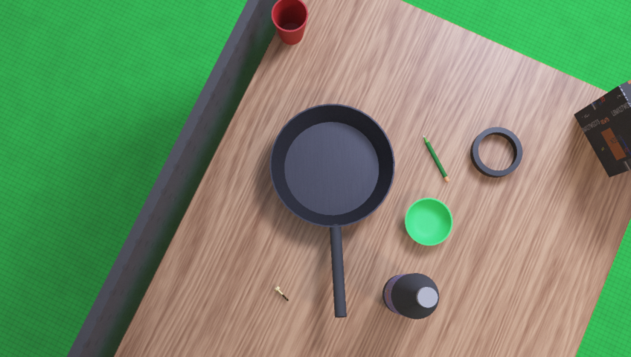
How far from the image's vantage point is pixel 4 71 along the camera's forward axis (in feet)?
7.291

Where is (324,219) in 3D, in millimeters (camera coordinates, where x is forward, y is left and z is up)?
(1352, -16, -79)

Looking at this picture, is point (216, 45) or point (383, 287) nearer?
point (383, 287)

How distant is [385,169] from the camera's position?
4.487 ft

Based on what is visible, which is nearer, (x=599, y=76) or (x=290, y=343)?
(x=290, y=343)

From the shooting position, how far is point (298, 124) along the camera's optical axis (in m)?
1.379

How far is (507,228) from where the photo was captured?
1.377 metres

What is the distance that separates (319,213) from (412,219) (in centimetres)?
18.1

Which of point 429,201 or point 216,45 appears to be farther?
point 216,45

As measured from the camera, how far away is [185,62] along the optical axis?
223.0 cm

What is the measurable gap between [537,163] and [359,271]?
0.414 meters

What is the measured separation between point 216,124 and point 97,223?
88.1 cm

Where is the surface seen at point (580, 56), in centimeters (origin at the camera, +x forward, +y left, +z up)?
(224.2, -84.0, 38.6)

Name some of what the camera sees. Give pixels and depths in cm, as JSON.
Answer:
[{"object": "bottle", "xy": [411, 295], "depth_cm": 112.2}, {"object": "pen", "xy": [436, 160], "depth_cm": 138.6}]

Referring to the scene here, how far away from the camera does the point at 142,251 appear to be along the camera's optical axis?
1326 mm

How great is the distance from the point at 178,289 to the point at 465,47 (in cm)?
74.5

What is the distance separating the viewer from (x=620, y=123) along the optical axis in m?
1.258

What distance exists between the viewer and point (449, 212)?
135.4 centimetres
